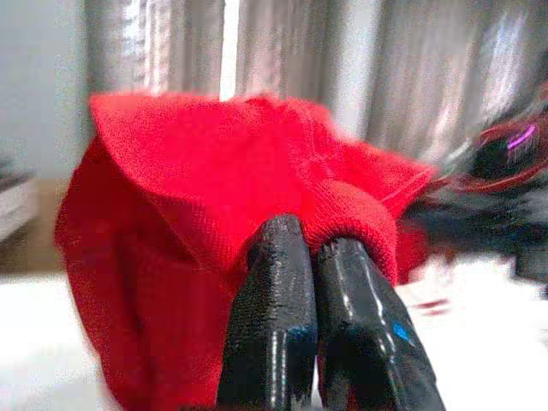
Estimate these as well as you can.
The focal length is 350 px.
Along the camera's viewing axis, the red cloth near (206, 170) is 0.11 m out.
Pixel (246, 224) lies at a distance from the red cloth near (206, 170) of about 0.02 m.
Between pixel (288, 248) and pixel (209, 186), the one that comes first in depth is pixel (288, 248).
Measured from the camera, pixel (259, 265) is 0.07 m away.
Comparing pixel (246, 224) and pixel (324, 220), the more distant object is pixel (246, 224).
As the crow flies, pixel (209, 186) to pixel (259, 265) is 0.05 m.
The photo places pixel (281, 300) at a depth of 0.06 m.
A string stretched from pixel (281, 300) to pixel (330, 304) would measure 0.01 m.
